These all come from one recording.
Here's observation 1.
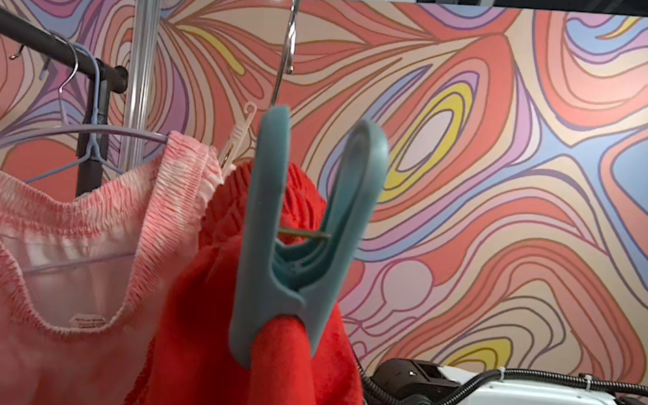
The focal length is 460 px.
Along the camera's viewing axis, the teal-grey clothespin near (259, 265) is 3.4 inches out.
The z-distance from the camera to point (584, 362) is 30.5 inches.
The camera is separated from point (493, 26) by 31.6 inches.
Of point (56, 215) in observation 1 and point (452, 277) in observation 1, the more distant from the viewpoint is point (452, 277) in observation 1.
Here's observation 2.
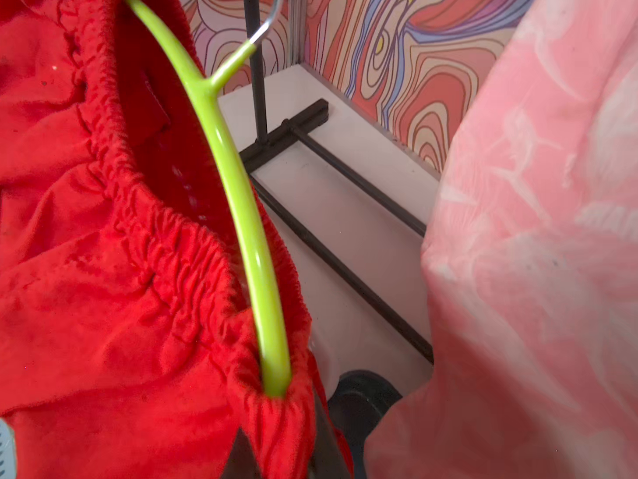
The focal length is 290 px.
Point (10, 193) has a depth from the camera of 4.6 inches.
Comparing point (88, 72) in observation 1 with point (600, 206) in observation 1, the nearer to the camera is point (88, 72) in observation 1.
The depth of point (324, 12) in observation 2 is 28.4 inches.
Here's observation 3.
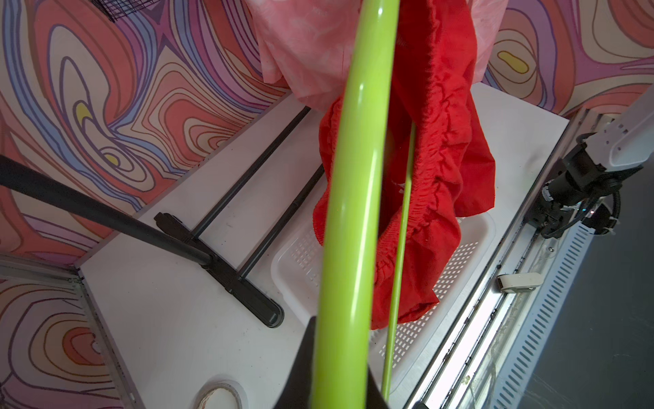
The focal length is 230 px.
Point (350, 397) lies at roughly 2.1 inches from the camera.
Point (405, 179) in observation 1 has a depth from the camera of 32.3 inches.
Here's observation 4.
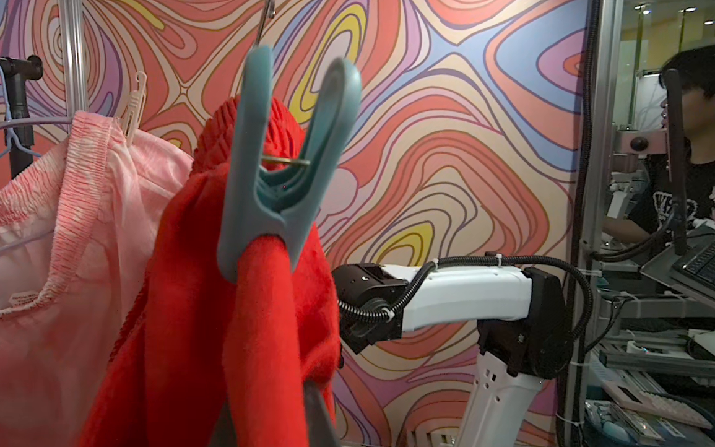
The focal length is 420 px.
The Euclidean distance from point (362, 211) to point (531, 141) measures 12.6 inches.
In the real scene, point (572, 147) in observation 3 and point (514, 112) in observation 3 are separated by 6.1 inches, point to point.
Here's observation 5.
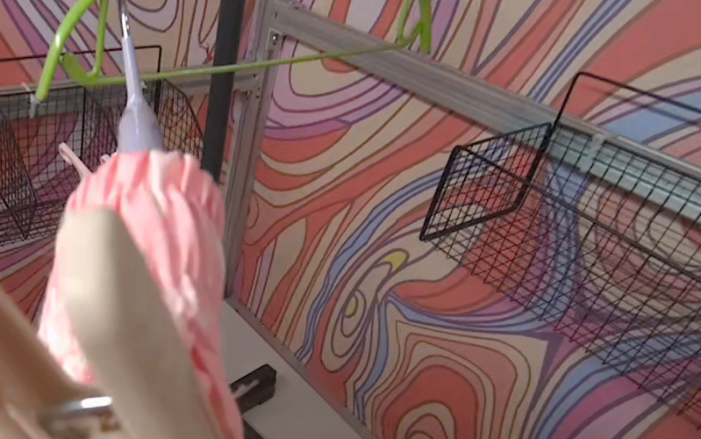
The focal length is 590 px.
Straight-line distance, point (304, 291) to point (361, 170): 8.3 inches.
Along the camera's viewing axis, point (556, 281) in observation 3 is 17.6 inches out.
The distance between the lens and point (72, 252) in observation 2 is 4.2 inches.
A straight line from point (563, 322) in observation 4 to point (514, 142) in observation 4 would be 13.5 inches long.
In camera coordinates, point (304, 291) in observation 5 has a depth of 38.6 inches.
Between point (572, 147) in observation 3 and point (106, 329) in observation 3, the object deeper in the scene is point (572, 147) in observation 3.
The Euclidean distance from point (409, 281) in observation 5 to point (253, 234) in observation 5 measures 12.3 inches.
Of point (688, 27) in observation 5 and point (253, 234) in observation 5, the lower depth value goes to point (688, 27) in observation 5.
